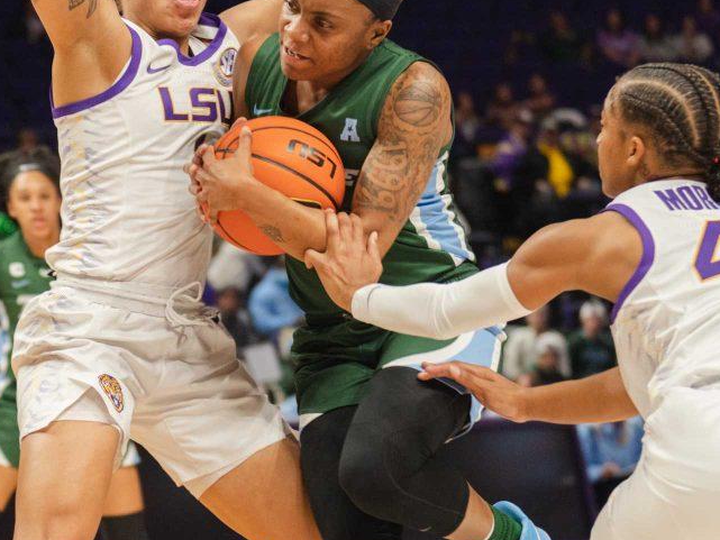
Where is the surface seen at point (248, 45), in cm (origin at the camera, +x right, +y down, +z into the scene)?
(-29, -59, 425)

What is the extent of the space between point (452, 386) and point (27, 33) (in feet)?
46.2

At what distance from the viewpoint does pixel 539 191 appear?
15680mm

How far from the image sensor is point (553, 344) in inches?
476

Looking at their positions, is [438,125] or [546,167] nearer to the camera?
[438,125]

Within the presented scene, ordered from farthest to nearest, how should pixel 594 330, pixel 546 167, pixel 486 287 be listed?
pixel 546 167
pixel 594 330
pixel 486 287

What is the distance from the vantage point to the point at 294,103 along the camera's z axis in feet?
13.5

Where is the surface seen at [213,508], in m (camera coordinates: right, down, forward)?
(-0.37, 0.60, 4.05)

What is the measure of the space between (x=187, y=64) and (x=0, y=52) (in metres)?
13.1

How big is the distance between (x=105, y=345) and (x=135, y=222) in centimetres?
31

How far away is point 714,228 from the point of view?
3374 mm

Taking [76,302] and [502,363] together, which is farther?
[502,363]

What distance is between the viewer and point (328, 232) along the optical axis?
377 centimetres

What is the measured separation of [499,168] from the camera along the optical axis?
16.1 meters

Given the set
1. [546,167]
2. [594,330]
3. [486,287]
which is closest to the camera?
[486,287]

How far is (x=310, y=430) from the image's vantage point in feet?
13.2

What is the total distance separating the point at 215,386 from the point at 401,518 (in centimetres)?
57

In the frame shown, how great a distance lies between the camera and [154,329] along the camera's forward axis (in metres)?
3.85

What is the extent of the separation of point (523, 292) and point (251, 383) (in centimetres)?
93

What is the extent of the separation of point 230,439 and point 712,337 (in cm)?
123

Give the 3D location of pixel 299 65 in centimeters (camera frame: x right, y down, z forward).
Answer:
(-15, -50, 392)

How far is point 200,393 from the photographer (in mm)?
3934
